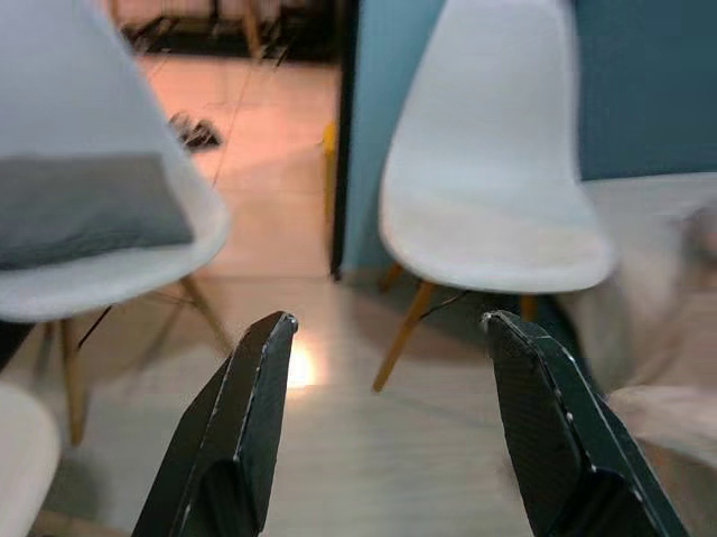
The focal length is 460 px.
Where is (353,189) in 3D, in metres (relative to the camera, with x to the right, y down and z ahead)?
(-0.025, -0.194, 1.149)

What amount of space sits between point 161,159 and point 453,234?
1.903 feet

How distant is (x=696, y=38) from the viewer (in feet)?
3.00

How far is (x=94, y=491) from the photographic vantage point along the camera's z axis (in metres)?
0.84

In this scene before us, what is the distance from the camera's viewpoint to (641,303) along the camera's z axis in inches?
31.12

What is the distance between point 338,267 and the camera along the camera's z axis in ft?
4.31

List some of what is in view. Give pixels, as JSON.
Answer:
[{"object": "grey pillow", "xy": [91, 208]}]

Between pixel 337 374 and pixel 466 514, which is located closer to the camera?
pixel 466 514

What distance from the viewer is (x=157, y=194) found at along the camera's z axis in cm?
81.0

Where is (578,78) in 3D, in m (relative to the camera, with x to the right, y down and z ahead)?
(0.427, -0.378, 0.928)

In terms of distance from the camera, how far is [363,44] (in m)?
0.93

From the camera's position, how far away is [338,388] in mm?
1044

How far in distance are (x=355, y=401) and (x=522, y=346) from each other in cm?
96.5

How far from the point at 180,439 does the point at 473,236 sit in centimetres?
82.1

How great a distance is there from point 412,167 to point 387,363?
0.42 meters

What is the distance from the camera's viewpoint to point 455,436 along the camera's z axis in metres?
0.96

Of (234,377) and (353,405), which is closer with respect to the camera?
(234,377)

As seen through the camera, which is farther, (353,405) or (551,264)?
(353,405)
